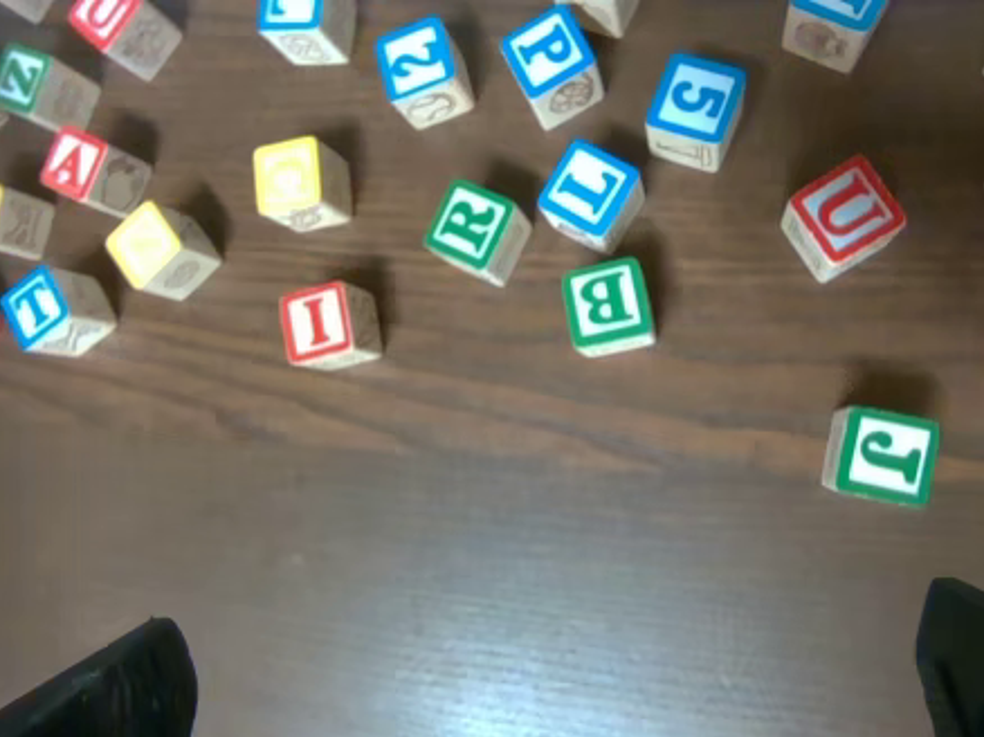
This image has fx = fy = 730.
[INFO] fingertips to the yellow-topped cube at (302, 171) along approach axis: 247 mm
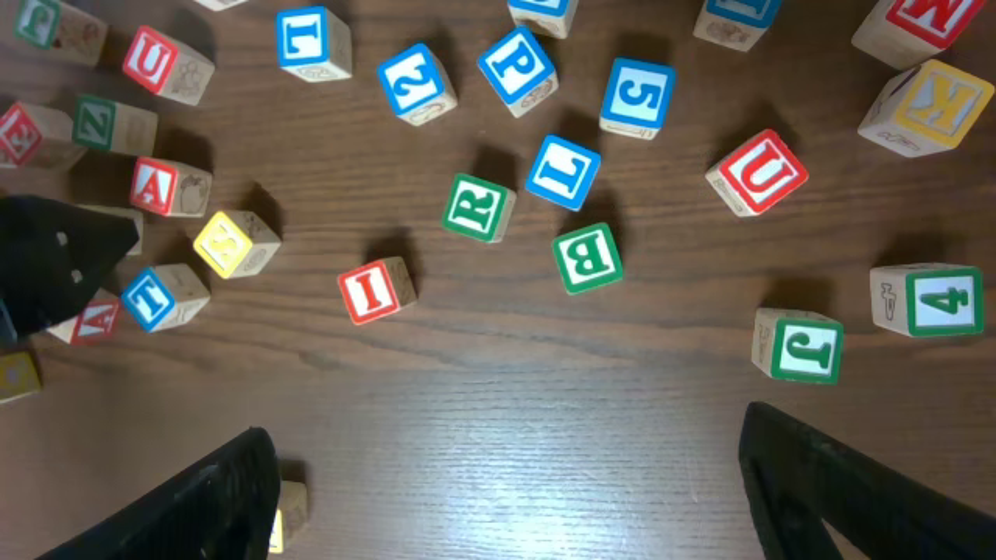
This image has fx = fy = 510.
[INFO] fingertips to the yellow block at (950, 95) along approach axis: 162 mm
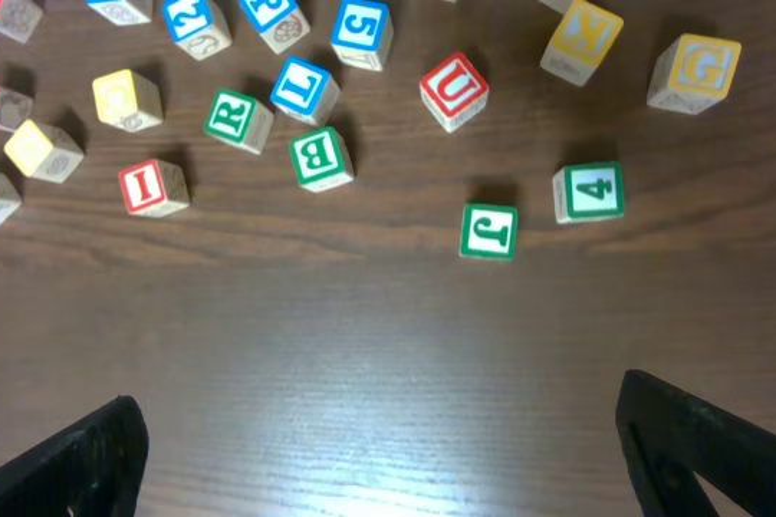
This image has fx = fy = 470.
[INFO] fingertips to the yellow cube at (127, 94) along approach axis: 253 mm
